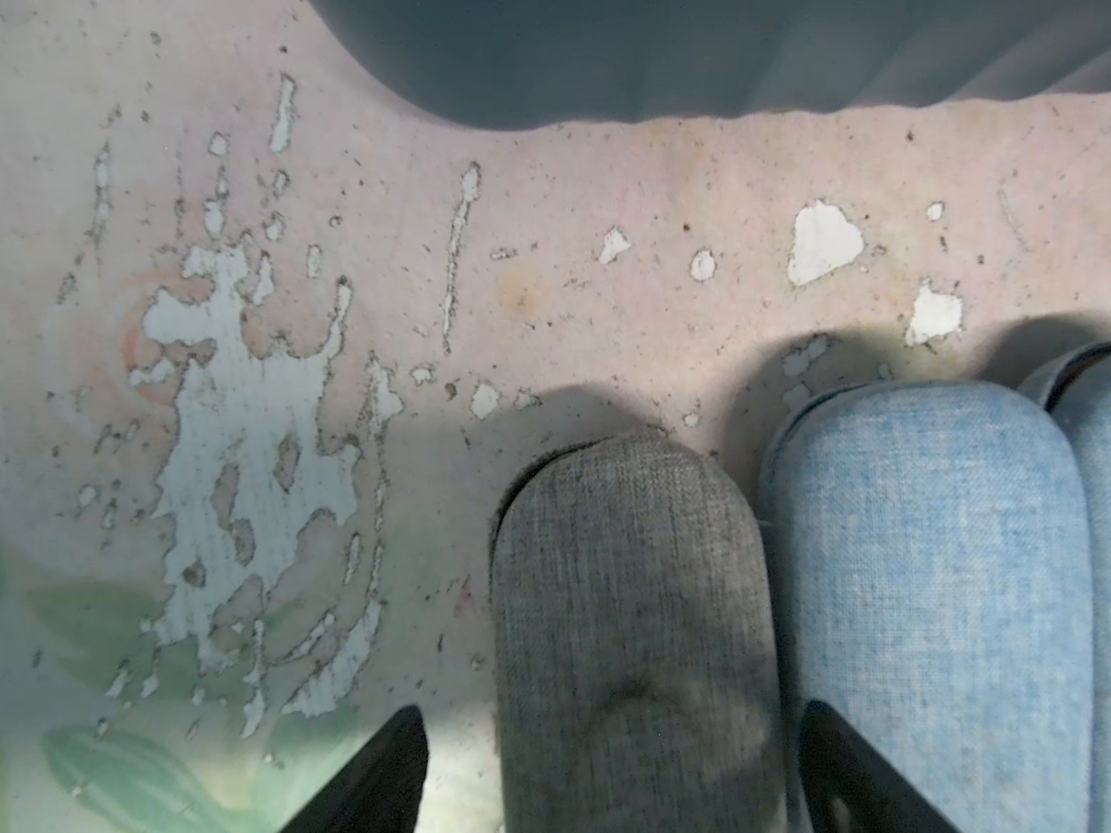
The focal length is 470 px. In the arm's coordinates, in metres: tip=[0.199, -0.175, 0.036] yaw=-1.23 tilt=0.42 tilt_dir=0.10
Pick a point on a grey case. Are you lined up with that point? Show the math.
Grey case: at (631, 613)
Where the gripper would land: (613, 707)
Gap right in the picture ≈ 0.004 m
Gap up in the picture ≈ 0.020 m
Picture right, in the arm's axes = (cos(yaw), sin(yaw)) = (cos(-1.23), sin(-1.23)) = (0.334, -0.942)
Picture up, in the arm's axes = (-sin(yaw), cos(yaw)) = (0.942, 0.334)
Move = gap right × picture right + gap up × picture up = 0.004 × (0.334, -0.942) + 0.020 × (0.942, 0.334) = (0.020, 0.003) m
Goal = tip + move = (0.199, -0.175) + (0.020, 0.003) = (0.219, -0.172) m
Distance to move = √(0.020² + 0.003²) = 0.02022 m
Lined up (within 0.02 m)? 0.02022 ≥ 0.02, so no
